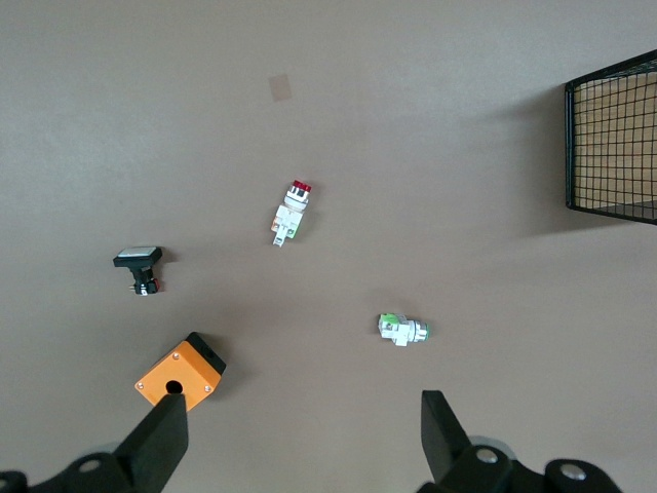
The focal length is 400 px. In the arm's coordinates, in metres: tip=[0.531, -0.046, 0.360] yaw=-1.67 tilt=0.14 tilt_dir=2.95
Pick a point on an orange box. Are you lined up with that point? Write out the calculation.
Orange box: at (190, 372)
Going straight down, the gripper lands at: (327, 235)
Error right in the image ≈ -0.174 m
Error up in the image ≈ -0.160 m
Image right, in the arm's axes = (cos(yaw), sin(yaw)) = (cos(-1.67), sin(-1.67)) = (-0.099, -0.995)
Image up, in the arm's axes = (-sin(yaw), cos(yaw)) = (0.995, -0.099)
Move = error right × image right + error up × image up = -0.174 × (-0.099, -0.995) + (-0.160) × (0.995, -0.099) = (-0.142, 0.189) m
Target = tip + move = (0.531, -0.046) + (-0.142, 0.189) = (0.389, 0.143) m
Length of the move = √((-0.142)² + 0.189²) = 0.236 m
Lined up (within 0.02 m)? 0.236 ≥ 0.02, so no
